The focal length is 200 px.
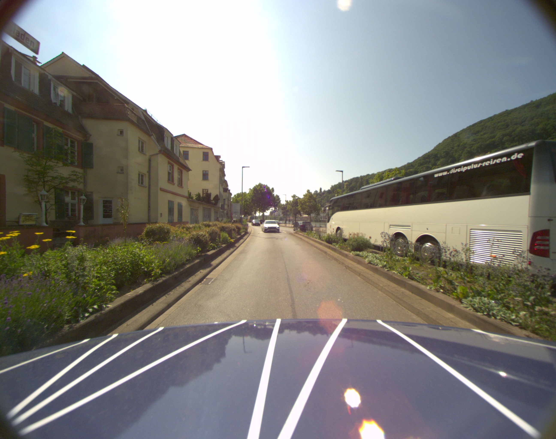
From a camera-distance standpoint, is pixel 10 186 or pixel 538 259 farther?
pixel 10 186

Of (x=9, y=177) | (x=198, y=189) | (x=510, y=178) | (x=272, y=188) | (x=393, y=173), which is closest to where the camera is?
(x=510, y=178)

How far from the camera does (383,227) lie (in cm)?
915

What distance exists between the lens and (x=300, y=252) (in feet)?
31.4

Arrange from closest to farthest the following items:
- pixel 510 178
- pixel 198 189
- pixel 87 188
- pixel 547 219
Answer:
pixel 547 219 < pixel 510 178 < pixel 87 188 < pixel 198 189

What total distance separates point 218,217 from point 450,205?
112 feet

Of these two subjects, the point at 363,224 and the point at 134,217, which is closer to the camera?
the point at 363,224

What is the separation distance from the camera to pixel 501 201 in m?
4.85

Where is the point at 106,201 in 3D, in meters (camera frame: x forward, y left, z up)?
(13.16, 11.66, 1.38)

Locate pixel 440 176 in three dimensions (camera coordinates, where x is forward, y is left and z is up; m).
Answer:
(6.36, -5.25, 1.47)

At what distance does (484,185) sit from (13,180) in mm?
19877

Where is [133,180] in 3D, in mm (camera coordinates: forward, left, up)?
(13751, 10273, 2887)

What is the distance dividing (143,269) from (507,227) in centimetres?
832

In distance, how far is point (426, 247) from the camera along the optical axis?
683 cm

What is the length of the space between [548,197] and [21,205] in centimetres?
1884

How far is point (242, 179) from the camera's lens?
21004mm

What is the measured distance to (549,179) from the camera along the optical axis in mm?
3965

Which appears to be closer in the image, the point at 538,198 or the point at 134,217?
the point at 538,198

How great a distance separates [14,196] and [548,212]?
18.7 meters

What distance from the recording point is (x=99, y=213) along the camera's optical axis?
1314 centimetres

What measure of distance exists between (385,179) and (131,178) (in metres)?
20.7

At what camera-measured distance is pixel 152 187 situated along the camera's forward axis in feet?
51.3

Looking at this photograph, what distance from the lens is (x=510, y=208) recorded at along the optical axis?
4.56 meters
